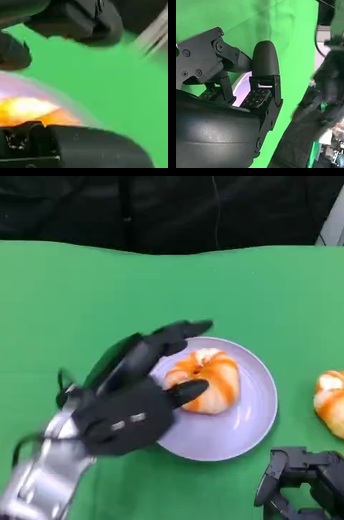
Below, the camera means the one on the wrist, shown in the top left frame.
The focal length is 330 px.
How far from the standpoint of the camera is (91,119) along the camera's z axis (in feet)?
1.194

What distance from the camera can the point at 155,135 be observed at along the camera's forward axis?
1.354 feet

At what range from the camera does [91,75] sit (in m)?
0.431

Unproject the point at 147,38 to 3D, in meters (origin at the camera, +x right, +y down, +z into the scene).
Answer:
(0.193, -0.139, 1.017)

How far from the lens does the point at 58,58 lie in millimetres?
416

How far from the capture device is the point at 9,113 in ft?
0.882

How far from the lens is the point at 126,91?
0.452 meters

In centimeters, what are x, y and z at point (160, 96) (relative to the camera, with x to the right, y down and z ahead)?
(11.3, 2.0, 49.7)

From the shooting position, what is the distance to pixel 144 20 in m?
0.981

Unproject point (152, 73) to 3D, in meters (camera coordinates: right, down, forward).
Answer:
(0.110, -0.016, 0.537)

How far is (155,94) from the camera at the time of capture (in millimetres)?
493

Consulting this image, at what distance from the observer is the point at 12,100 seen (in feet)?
0.925
